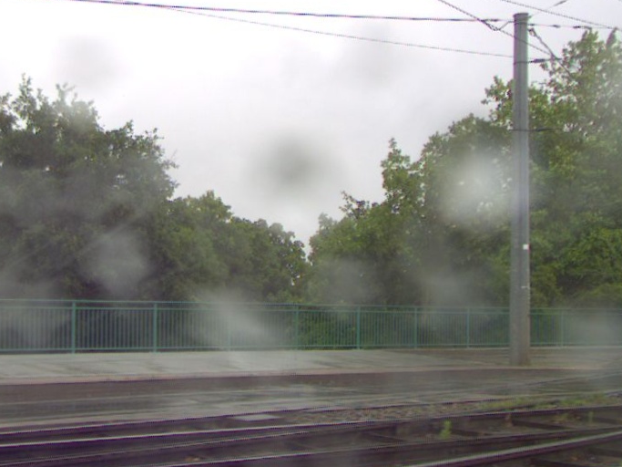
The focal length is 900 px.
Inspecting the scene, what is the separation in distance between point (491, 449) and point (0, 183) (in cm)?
4014

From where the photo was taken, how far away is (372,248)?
2985cm

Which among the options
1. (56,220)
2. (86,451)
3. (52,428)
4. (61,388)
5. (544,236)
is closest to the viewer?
(86,451)

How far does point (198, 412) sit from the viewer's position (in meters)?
10.2

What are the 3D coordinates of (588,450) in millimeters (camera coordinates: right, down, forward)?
(2695, 2107, 9779)

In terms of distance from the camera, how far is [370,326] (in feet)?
98.0

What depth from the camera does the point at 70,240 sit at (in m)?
42.4

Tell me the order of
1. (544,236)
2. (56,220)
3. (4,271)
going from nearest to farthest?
1. (544,236)
2. (56,220)
3. (4,271)

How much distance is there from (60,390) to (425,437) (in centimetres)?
702

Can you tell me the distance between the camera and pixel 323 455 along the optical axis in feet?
27.0

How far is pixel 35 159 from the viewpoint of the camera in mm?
49067

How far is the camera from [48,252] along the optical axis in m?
47.6

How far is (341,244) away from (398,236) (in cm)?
181

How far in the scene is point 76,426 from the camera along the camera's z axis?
900 centimetres

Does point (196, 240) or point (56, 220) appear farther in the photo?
point (196, 240)

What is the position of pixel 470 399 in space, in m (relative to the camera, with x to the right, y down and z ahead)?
(2.15, 2.24, 13.35)

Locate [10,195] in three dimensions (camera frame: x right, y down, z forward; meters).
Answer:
(-15.21, -2.00, 44.12)

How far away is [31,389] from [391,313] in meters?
23.0

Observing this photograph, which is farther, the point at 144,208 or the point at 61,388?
the point at 144,208

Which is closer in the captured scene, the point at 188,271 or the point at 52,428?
the point at 52,428

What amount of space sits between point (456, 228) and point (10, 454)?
2452 centimetres

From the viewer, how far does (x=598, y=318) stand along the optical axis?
122ft

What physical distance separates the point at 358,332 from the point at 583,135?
18.7m
